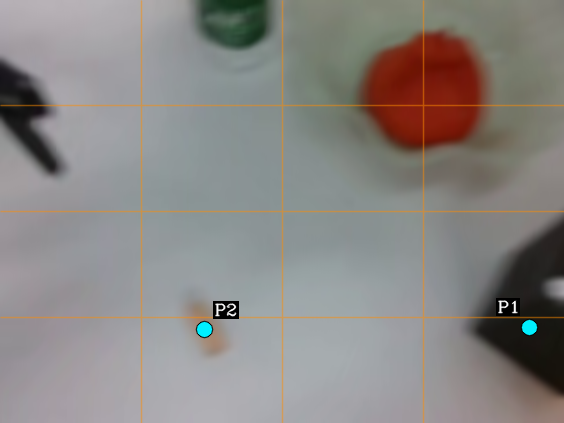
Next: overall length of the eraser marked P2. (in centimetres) 3.8 centimeters
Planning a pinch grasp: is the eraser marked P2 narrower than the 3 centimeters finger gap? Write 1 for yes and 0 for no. 1
